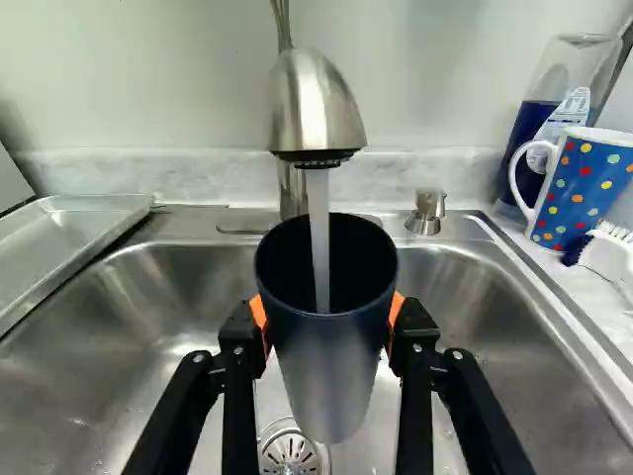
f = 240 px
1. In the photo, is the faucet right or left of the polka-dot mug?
Left.
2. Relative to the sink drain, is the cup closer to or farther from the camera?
Closer.
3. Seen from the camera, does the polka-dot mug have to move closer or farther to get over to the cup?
Closer.
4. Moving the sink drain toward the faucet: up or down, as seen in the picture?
Up.
